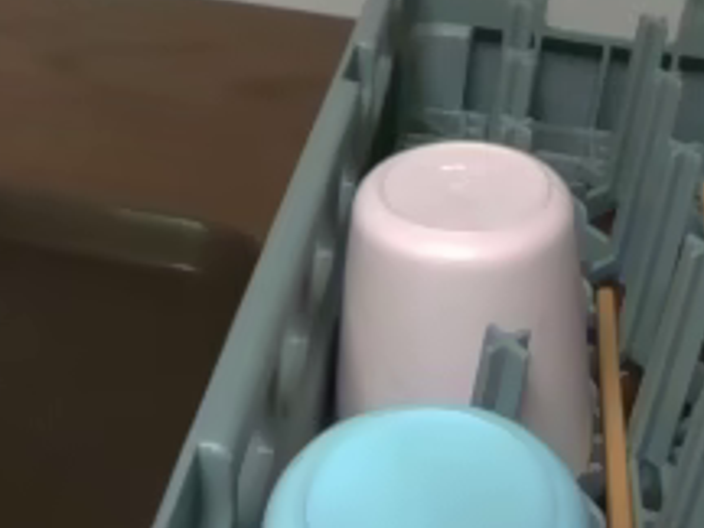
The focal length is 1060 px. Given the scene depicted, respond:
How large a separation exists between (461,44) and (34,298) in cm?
21.9

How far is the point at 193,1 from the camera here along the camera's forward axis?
62.2 cm

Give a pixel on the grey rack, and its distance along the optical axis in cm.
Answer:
(321, 265), 26.9 cm

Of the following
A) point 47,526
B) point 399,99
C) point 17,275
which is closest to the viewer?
point 47,526

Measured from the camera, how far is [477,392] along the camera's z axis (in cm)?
25.9

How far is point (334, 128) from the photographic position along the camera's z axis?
303 millimetres

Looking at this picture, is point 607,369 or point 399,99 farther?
point 399,99

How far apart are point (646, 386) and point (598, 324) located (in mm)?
54

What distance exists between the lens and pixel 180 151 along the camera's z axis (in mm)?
484

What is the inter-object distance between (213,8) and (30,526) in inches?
15.20

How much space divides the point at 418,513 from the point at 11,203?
0.284 metres

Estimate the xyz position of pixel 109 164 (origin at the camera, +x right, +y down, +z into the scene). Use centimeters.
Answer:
(-10.6, -4.4, 46.8)

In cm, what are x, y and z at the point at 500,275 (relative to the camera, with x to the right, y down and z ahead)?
(3.6, 0.2, 25.5)

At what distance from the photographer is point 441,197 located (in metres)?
0.269

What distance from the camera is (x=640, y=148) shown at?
0.434m

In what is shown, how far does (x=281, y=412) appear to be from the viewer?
23.8 cm

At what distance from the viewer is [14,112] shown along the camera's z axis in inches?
19.63

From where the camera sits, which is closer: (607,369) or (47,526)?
(47,526)
